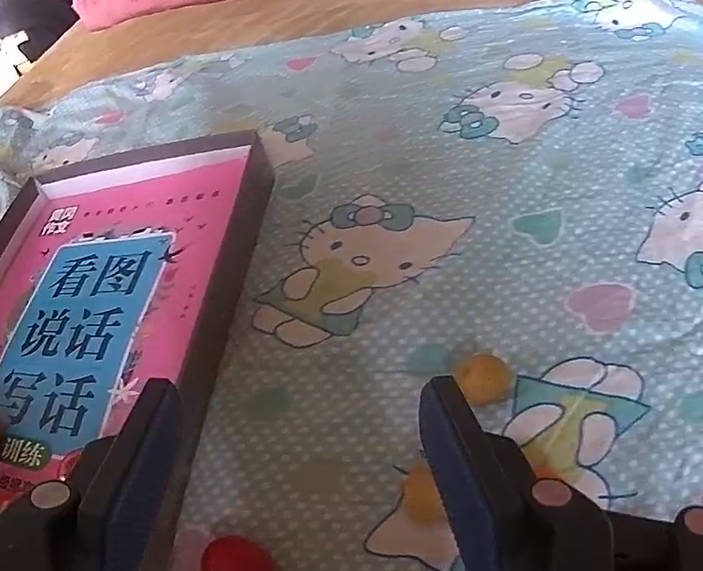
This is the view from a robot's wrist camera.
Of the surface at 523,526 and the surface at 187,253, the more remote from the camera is the surface at 187,253.
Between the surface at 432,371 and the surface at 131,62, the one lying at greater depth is the surface at 131,62.
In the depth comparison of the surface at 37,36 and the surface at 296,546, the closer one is the surface at 296,546.
